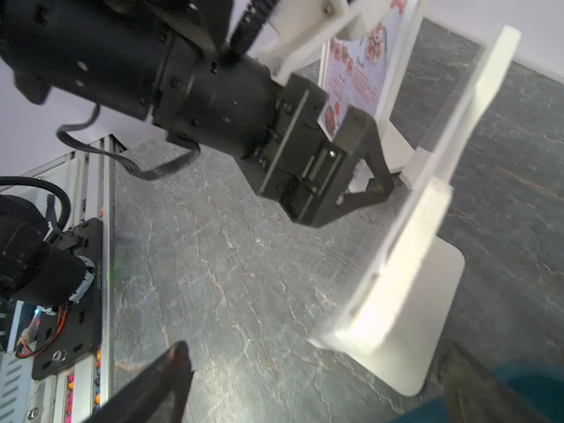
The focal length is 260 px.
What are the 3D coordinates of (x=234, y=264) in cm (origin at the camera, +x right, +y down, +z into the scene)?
(-5.7, 6.2, 33.7)

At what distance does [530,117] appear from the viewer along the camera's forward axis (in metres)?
0.328

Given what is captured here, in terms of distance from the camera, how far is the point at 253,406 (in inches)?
9.78

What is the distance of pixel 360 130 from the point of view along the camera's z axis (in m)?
0.138

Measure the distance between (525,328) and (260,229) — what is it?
29.9cm

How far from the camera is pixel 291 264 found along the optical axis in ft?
1.030

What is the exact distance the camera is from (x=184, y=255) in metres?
0.366

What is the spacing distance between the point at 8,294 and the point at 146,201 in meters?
0.183

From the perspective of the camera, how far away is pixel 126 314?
13.52 inches

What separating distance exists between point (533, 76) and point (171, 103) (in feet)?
1.762

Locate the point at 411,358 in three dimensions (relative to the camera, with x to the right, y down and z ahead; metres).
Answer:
(0.121, 0.127, 0.226)

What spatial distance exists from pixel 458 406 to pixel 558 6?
553 millimetres

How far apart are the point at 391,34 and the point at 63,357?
1.505ft

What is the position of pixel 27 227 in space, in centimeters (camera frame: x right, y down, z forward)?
(-26.6, 1.6, 30.8)

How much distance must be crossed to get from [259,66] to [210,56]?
29mm

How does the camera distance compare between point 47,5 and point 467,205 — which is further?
point 467,205

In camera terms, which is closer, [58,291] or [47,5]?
[47,5]

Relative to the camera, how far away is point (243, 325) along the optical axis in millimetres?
292

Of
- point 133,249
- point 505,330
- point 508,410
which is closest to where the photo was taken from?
point 508,410

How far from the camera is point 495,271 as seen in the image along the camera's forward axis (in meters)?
0.243

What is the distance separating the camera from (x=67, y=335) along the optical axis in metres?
0.340

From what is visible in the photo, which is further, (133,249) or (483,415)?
(133,249)

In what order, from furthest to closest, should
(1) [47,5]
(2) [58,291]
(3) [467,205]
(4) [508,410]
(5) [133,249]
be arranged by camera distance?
(5) [133,249], (2) [58,291], (3) [467,205], (1) [47,5], (4) [508,410]
